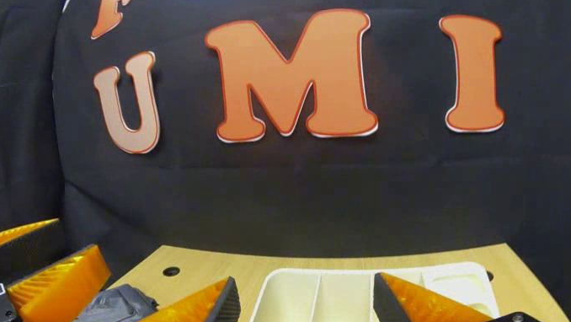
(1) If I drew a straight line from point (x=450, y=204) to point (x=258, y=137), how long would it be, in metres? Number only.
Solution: 0.509
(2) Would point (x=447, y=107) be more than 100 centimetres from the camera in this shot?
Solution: nope
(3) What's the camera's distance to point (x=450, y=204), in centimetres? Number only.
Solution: 57.1
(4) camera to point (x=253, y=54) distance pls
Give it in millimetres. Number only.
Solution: 568
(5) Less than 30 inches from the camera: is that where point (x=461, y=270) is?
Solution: yep
